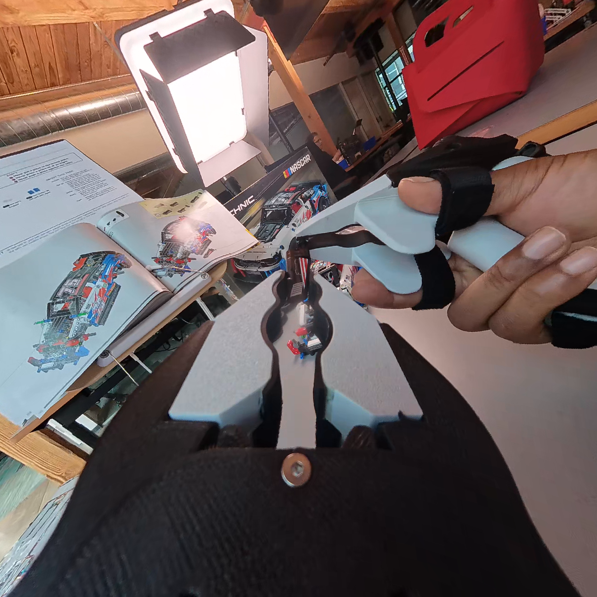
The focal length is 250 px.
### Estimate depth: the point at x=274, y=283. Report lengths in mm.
121 mm.

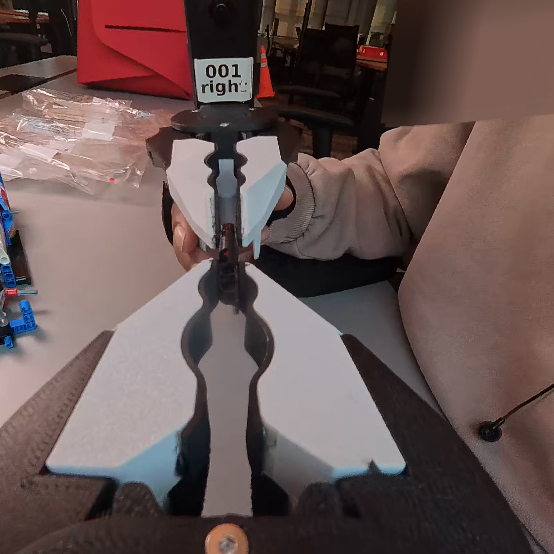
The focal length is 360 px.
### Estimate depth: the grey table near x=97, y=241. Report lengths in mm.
382 mm.

